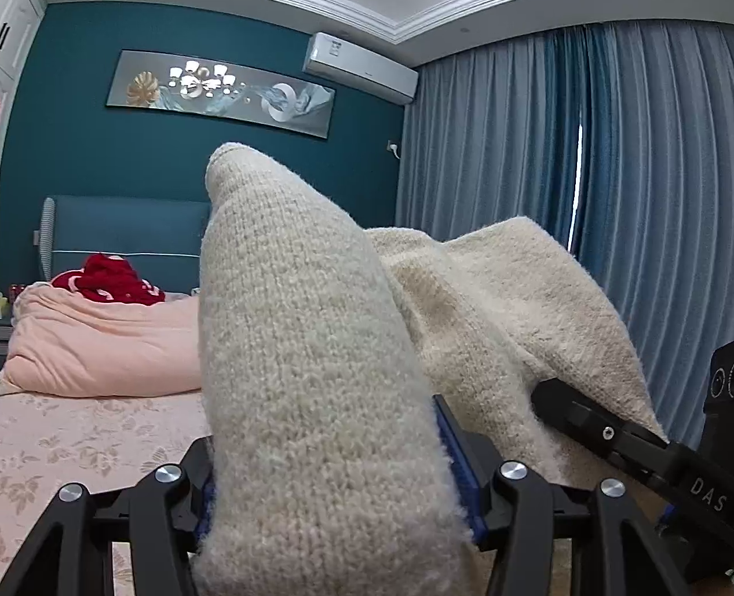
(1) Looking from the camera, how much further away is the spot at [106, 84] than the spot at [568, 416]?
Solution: 1.23 meters
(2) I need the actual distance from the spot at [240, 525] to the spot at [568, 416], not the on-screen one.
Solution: 0.14 meters
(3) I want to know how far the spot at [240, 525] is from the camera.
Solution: 0.07 meters
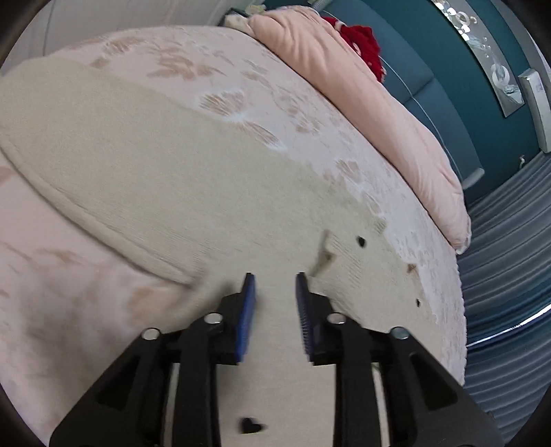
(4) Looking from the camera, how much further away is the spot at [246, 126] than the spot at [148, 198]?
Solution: 0.11 meters
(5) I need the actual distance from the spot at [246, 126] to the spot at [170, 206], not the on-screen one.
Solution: 0.16 meters
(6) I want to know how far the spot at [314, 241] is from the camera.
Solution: 0.24 meters
